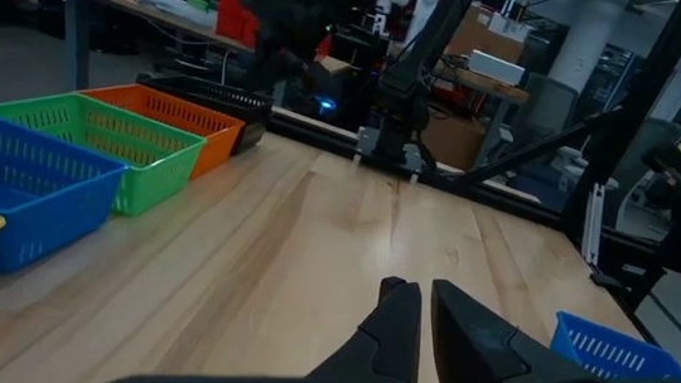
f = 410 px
**Question:** Looking at this frame, how far are the fingertips from the blue basket located at (38, 200)?
A: 147.6 cm B: 51.2 cm C: 30.1 cm D: 86.9 cm
**Answer:** C

